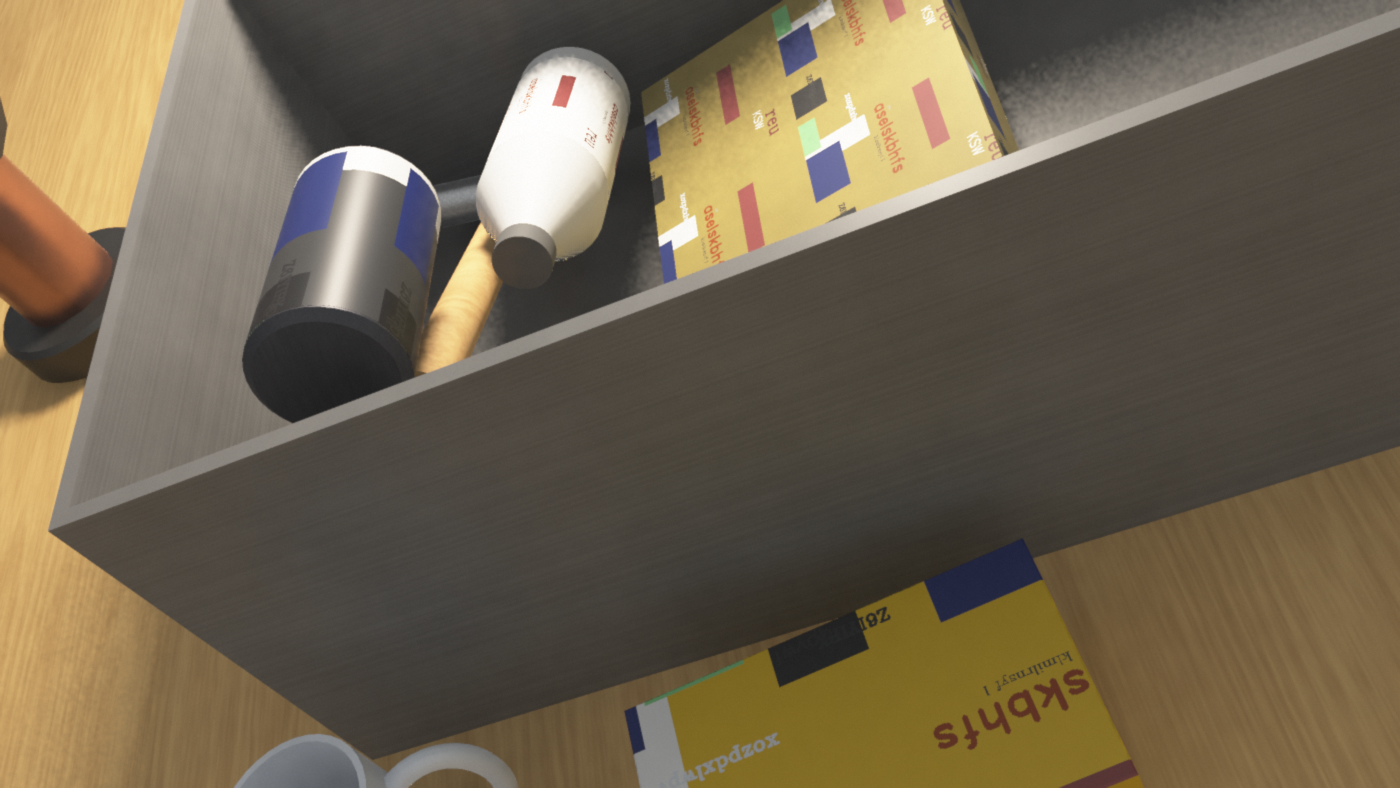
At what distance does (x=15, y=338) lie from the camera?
979mm

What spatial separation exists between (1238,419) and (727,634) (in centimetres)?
23.6

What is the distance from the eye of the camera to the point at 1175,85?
0.730m

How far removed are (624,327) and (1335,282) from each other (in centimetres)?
25.1

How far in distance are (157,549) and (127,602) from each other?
31.8cm

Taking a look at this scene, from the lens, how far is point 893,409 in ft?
1.694

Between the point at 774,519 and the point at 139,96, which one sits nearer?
the point at 774,519

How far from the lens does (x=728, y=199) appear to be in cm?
72.4

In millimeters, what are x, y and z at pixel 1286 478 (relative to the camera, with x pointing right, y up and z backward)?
(244, -35, -576)

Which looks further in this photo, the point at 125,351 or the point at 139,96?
the point at 139,96

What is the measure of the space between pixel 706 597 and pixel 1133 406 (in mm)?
196

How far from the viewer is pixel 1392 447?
567 millimetres

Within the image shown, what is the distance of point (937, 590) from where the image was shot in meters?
0.535

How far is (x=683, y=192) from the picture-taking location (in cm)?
75.0

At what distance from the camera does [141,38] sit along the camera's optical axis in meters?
1.277

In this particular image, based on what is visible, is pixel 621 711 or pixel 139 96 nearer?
pixel 621 711

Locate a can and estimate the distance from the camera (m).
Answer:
(344, 284), 0.536 m

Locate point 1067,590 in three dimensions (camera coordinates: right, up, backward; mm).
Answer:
(156, -83, -586)
